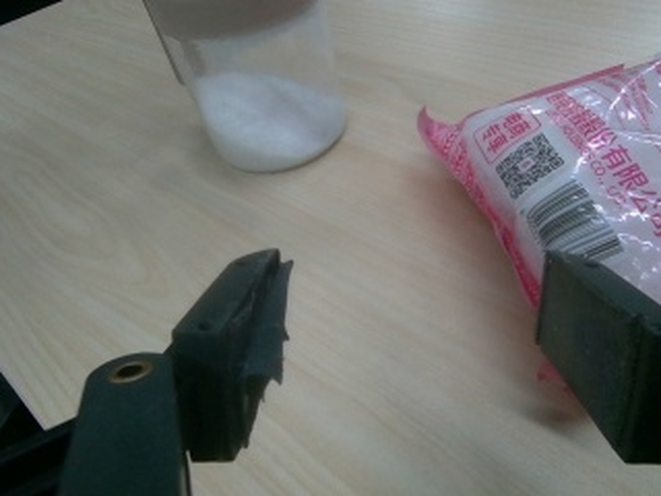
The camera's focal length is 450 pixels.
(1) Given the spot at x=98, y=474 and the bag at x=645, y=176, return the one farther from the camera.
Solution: the bag at x=645, y=176
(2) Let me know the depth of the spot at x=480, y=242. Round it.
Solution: 7 inches
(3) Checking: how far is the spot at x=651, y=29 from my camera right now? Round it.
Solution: 11 inches
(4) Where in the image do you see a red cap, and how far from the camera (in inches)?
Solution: I'd need a view that shows the red cap, and this one doesn't.
